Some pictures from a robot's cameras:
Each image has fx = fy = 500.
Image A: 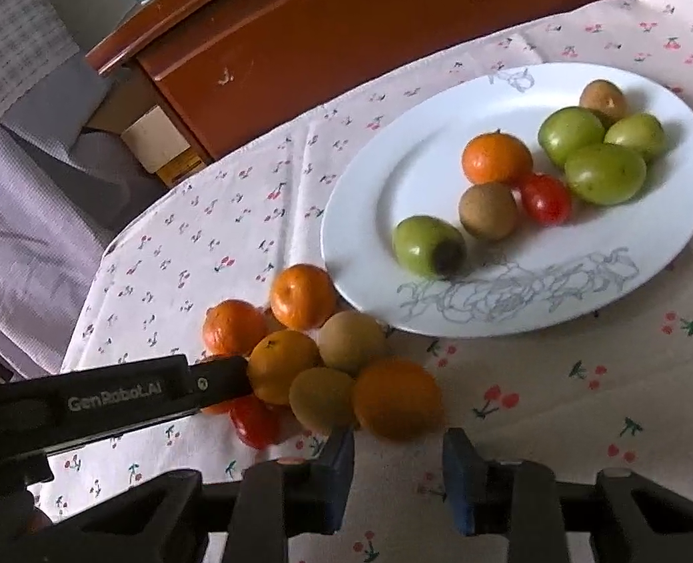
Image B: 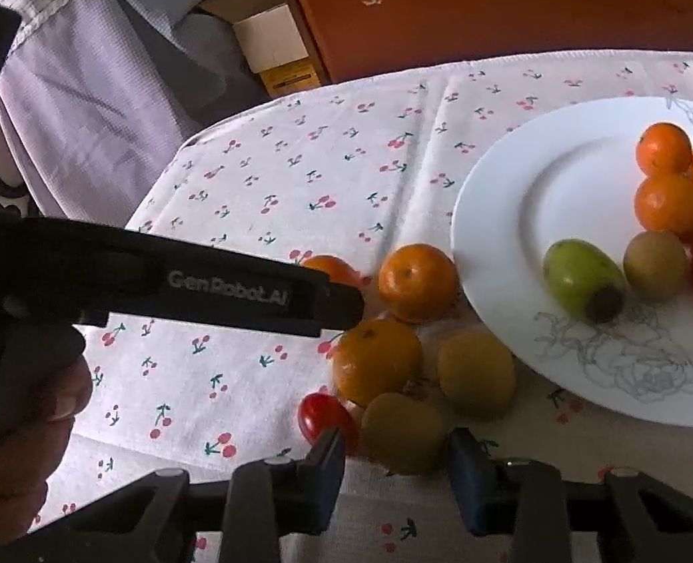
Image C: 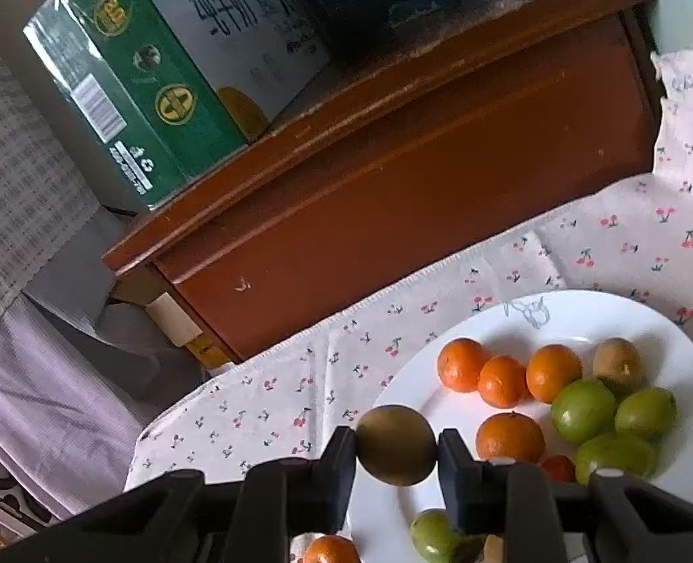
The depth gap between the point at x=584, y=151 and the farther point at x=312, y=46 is 18.8 cm.
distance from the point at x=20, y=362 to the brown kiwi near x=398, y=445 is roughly 60.6 cm
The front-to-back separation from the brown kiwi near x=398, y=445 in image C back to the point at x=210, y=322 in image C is 32.6 cm.
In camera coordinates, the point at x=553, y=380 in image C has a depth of 22.6 cm.
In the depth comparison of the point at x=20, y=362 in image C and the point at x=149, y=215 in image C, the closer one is the point at x=149, y=215 in image C.
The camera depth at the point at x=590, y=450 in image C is 18.5 cm.
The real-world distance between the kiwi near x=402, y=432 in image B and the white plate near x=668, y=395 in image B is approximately 8.8 cm.
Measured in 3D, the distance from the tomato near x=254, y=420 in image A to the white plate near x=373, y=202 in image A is 13.4 cm.
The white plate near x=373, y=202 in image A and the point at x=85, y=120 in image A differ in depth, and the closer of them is the white plate near x=373, y=202 in image A.
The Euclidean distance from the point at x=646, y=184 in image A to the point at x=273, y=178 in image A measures 26.5 cm.
